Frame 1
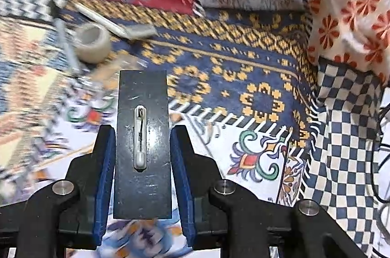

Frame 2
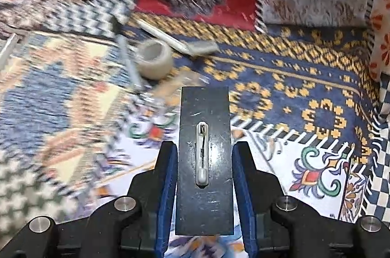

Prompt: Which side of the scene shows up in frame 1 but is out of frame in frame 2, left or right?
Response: Right.

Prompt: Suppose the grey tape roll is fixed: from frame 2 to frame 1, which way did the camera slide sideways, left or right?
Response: Right.

